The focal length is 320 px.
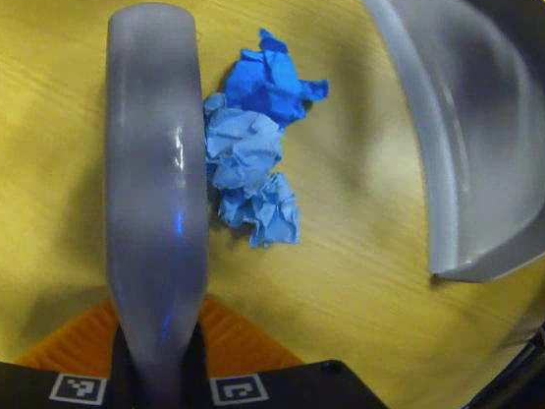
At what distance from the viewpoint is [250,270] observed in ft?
0.497

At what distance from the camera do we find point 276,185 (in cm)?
13.4

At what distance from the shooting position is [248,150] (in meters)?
0.117

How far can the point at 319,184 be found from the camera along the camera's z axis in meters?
0.155

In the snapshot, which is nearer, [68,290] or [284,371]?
[284,371]

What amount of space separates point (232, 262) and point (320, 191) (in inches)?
2.26

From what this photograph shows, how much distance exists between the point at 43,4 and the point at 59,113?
0.100m

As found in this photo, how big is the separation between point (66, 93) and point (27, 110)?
2.8 cm

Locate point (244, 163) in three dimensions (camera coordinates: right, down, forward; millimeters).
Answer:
(-11, -17, 118)

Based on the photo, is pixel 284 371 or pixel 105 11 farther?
pixel 105 11

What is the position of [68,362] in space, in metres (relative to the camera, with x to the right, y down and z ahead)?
(-0.058, 0.063, 0.075)

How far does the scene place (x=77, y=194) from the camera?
133 mm

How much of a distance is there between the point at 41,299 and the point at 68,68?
15.2 centimetres

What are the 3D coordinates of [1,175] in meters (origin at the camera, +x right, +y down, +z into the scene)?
(-0.148, -0.013, 0.126)

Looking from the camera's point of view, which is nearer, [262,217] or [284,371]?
[284,371]

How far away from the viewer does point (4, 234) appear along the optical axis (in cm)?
12.8

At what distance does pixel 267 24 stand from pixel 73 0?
0.414 feet

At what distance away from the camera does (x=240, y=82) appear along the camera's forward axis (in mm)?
126

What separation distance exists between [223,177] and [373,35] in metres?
0.135

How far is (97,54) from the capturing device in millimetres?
132

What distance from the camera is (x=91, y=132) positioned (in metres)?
0.133
